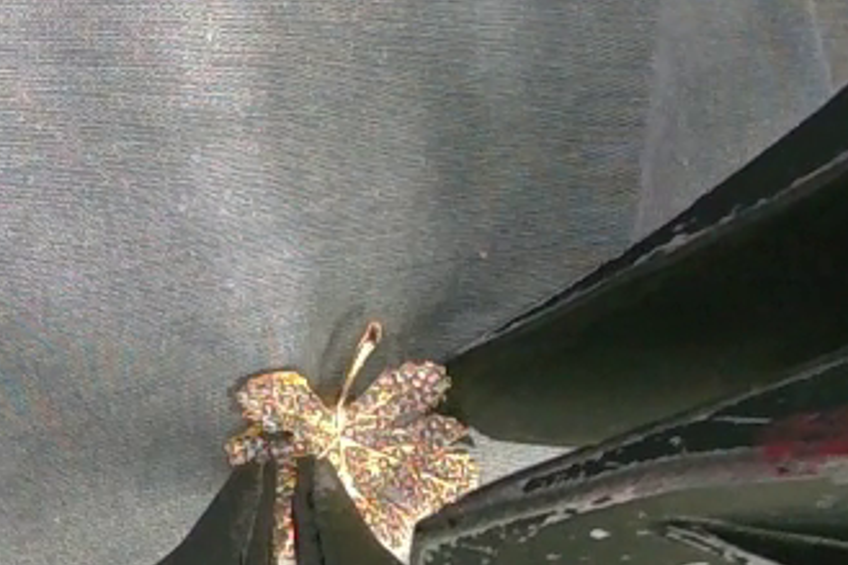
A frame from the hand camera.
in this photo, which way does the garment at pixel [117, 68] have to slide to end up at the small gold glittery brooch at pixel [403, 457]: right or left?
=> Right
Relative to the garment at pixel [117, 68], is the small gold glittery brooch at pixel [403, 457] up or down in the image?
=> Down
